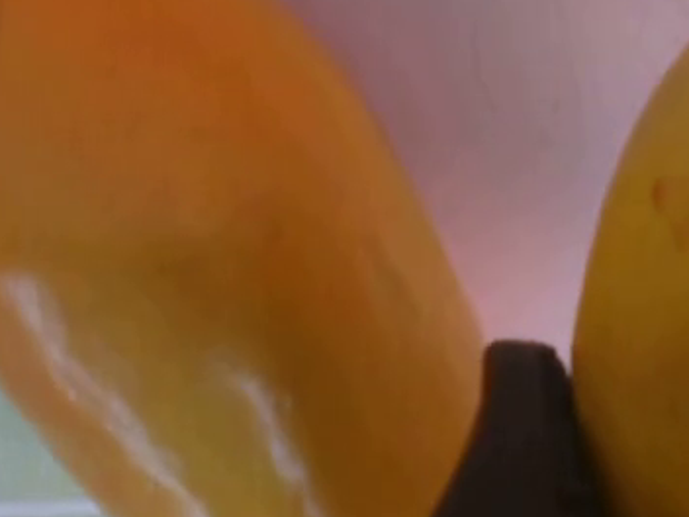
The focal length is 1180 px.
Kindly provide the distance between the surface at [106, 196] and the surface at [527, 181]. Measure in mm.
76

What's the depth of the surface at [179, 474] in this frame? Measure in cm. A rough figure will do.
14

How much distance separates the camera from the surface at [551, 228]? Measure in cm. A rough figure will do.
19

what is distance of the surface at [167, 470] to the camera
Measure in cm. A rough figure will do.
14

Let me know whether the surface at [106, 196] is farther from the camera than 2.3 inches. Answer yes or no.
Yes

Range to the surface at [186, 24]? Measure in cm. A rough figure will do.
14

